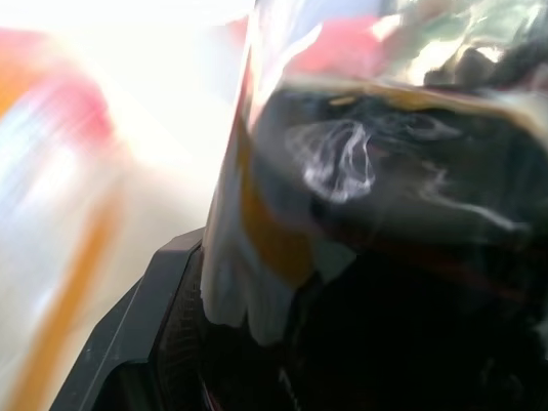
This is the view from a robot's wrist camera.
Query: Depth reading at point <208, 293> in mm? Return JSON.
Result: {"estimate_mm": 66}
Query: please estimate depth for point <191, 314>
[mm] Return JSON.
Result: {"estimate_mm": 67}
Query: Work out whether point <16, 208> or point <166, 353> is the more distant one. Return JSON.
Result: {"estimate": "point <16, 208>"}
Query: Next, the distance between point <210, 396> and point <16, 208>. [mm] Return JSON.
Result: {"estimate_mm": 122}
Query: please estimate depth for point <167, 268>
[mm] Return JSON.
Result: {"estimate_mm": 71}
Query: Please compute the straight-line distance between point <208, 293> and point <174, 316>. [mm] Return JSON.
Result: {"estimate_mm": 6}
